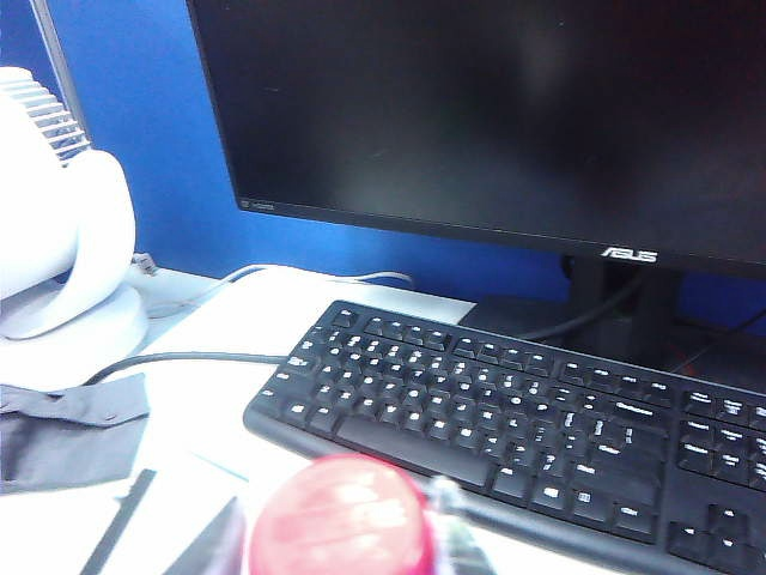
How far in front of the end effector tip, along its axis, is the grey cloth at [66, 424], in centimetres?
Moving straight along its axis, the tool tip reaches the level of the grey cloth at [66, 424] after 23.2 cm.
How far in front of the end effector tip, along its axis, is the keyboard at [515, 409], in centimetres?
Moving straight along its axis, the tool tip reaches the level of the keyboard at [515, 409] after 22.1 cm.
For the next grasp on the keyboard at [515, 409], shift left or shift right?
To line up with the keyboard at [515, 409], the gripper must shift right.
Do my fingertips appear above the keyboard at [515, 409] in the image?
No.
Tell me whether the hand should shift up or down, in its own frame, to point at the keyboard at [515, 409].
For pointing at the keyboard at [515, 409], the required vertical shift in the gripper's frame is down.
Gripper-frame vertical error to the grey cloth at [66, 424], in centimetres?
For the arm to point straight at the grey cloth at [66, 424], its up/down shift in the gripper frame is 22.5 cm down.
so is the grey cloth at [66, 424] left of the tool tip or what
yes
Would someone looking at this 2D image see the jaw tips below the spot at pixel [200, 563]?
No.
